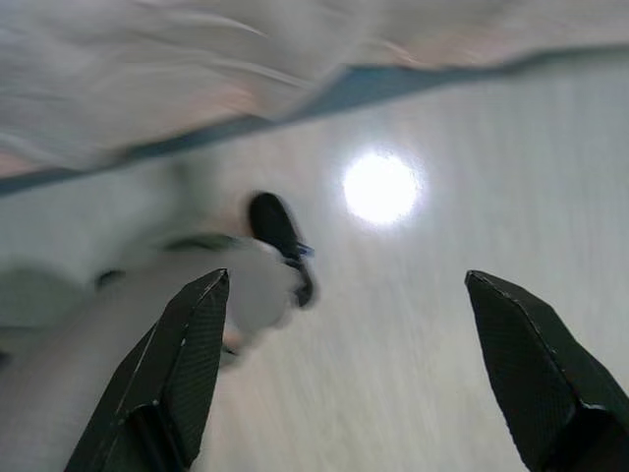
[request] More than 33 centimeters between the camera and the point at (531, 241)?
[reply] yes
[request] Can you tell how far the point at (430, 275) is from the camera? Use a full sentence.
[reply] The point at (430, 275) is at a depth of 68.1 centimeters.
[request] How far apart, point to point, are the point at (502, 187) and the point at (531, 241)? Use a full sentence.
[reply] A straight line from the point at (502, 187) to the point at (531, 241) would be 10.7 centimeters long.
[request] What distance is the point at (319, 438) from the camera at? Use a full sentence.
[reply] The estimated depth of the point at (319, 438) from the camera is 71.3 centimeters.
[request] Which is the closer of the two, the point at (510, 140) or the point at (499, 390)? Use a full sentence.
[reply] From the camera's viewpoint, the closer of the point at (510, 140) and the point at (499, 390) is the point at (499, 390).
